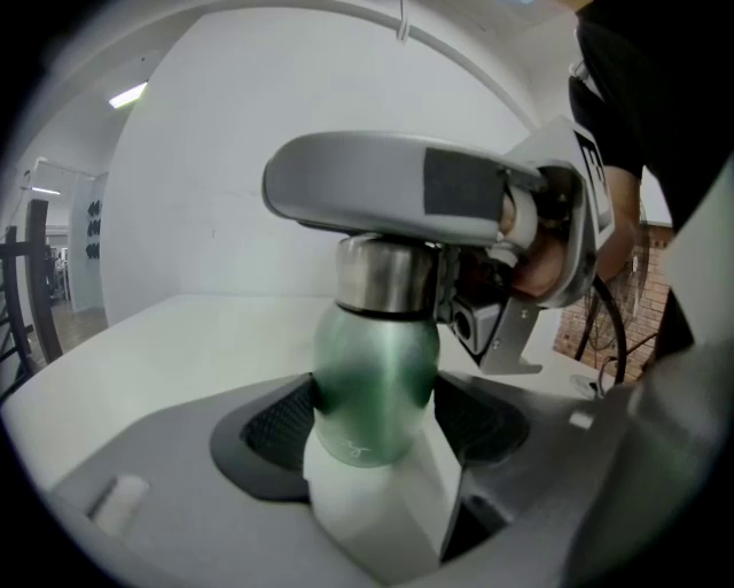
In this photo, of the point at column 358, row 399 and the point at column 305, row 232, the one closer to the camera is the point at column 358, row 399.
In this photo, of the point at column 415, row 369 and the point at column 477, row 319, the one closer to the camera is the point at column 415, row 369.
The Euclidean distance from the green travel cup @ column 373, row 378 to the point at column 415, row 369 measures two centimetres.
The distance from the camera to the green travel cup @ column 373, row 378 is seven centimetres.
